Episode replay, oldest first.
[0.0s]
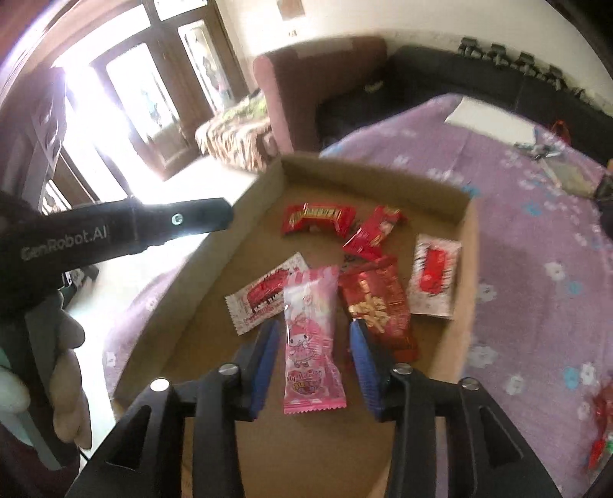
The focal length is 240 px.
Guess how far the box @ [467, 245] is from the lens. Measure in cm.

15.7 centimeters

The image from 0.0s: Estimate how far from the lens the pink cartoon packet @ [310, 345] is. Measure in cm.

13.7 centimeters

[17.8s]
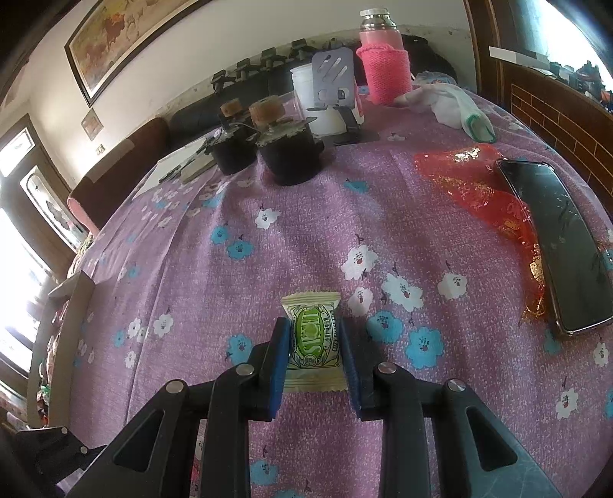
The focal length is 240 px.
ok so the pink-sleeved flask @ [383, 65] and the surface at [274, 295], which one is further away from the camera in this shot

the pink-sleeved flask @ [383, 65]

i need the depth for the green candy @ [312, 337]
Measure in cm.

11.0 centimeters

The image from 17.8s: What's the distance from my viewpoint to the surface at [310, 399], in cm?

10.7 centimeters

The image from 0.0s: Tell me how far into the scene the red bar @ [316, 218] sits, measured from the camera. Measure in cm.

20.3 centimeters

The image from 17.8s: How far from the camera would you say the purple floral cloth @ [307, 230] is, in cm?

18.4 centimeters

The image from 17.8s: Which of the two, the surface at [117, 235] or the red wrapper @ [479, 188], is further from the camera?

the surface at [117, 235]

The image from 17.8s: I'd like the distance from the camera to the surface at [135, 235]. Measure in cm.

30.5 centimeters

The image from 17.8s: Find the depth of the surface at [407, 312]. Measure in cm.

11.6 centimeters

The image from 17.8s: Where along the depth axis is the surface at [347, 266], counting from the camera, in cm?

14.7 centimeters

